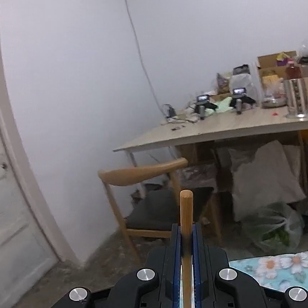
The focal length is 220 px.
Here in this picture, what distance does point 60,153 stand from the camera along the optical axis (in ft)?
4.947

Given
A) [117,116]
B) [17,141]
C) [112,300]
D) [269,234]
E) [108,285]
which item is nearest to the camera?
[112,300]

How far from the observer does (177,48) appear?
2196 mm

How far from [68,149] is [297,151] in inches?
64.04

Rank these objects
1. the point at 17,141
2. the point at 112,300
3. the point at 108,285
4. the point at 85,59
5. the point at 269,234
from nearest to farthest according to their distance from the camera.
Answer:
the point at 112,300, the point at 269,234, the point at 108,285, the point at 17,141, the point at 85,59

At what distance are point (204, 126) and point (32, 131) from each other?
110.8cm

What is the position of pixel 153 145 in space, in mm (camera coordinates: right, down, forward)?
(-1, -44, 1099)

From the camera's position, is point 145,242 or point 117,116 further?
point 117,116

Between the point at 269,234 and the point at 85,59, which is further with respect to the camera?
the point at 85,59

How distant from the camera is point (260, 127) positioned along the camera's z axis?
828 millimetres

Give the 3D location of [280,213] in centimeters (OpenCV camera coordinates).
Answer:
(64.7, 29.9, 97.6)

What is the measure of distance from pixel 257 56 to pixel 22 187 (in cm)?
229.1

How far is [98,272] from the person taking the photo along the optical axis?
132.4 cm

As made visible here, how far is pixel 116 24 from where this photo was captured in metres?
2.141

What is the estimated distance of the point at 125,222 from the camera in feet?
3.425

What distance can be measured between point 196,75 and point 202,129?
1.357 m

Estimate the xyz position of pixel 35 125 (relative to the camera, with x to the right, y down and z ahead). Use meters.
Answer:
(-0.822, -0.209, 1.362)

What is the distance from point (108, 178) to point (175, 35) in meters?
1.924

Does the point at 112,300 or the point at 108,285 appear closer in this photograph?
the point at 112,300

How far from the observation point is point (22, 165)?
4.494 ft

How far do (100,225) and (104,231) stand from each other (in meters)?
0.069

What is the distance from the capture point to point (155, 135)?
4.121ft

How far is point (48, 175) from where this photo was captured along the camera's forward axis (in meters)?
1.403
